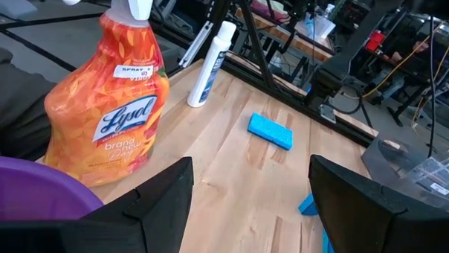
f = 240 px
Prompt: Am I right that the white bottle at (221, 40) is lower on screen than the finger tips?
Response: Nope.

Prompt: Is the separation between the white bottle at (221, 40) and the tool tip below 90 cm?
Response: yep

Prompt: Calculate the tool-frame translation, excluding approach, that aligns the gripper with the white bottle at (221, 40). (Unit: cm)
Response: It's 3.1 cm to the left and 5.1 cm up in the gripper's frame.

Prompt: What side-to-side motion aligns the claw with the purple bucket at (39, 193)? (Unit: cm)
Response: Around 13.5 cm to the left.

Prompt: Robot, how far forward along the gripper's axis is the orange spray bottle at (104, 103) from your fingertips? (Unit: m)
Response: Around 0.127 m to go.

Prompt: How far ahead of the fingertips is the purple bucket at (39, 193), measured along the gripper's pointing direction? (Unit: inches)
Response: Still 1.3 in.

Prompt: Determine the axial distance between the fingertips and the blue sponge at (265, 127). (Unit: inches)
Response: I'd say 16.2 in.

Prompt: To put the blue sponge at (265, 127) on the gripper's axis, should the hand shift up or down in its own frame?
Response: For pointing at the blue sponge at (265, 127), the required vertical shift in the end effector's frame is down.

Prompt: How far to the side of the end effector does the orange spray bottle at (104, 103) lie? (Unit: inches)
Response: Should be 5.2 in to the left.

